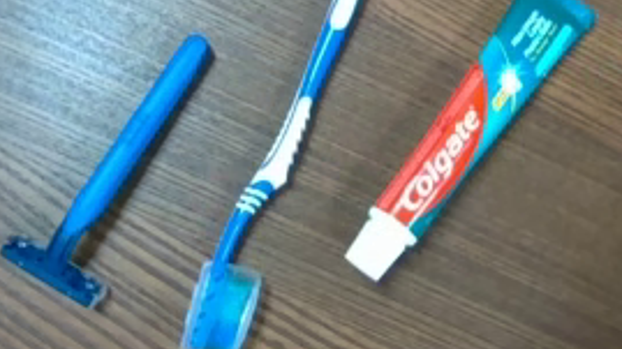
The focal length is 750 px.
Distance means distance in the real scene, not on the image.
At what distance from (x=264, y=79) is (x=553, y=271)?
141mm

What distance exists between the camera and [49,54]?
30.7cm

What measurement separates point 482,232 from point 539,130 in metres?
0.049

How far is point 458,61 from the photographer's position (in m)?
0.310

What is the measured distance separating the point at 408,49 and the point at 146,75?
10.8 cm

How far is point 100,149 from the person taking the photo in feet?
1.000

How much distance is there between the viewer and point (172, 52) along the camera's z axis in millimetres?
308

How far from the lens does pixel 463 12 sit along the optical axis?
0.311 meters

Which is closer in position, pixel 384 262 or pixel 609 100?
pixel 384 262

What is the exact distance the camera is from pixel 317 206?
30.4 cm

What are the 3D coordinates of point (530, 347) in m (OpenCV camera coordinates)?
(0.088, 0.069, 0.301)

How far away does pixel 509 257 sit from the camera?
0.997 ft

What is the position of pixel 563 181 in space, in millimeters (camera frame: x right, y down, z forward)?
(104, 3, 306)

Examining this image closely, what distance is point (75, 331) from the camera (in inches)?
11.80

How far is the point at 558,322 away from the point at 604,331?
0.019 meters

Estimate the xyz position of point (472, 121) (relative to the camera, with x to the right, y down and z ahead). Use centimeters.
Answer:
(6.3, -2.1, 29.0)

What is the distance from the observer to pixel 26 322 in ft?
0.983

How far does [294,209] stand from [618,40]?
15.4 cm

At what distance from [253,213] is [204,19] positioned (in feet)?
0.271
